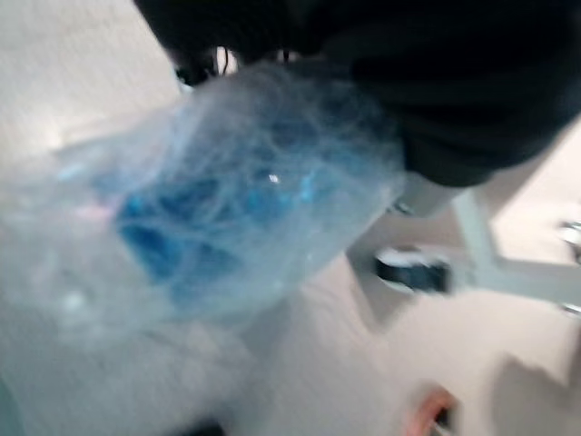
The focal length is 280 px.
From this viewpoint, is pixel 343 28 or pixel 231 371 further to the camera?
pixel 231 371

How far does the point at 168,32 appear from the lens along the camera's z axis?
0.084m

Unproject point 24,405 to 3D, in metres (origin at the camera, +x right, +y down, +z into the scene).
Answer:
(-0.308, 0.195, 0.318)

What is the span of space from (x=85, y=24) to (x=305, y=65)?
1.355 feet

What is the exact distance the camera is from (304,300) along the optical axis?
500 millimetres

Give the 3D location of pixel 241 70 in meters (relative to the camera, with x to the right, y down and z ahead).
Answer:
(-0.023, -0.070, 0.122)

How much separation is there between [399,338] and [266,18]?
25.64 inches

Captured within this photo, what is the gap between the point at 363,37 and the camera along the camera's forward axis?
0.212 feet

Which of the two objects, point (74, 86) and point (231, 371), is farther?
point (231, 371)

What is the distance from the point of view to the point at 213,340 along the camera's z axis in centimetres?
42.6

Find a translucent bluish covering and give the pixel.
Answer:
(227, 208)

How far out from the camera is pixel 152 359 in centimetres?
38.6

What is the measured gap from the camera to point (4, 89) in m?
0.319

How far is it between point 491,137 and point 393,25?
0.122 ft

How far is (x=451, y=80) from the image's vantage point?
0.068 metres

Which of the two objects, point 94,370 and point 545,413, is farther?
point 545,413

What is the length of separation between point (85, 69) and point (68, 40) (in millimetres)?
39

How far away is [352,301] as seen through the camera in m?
0.553
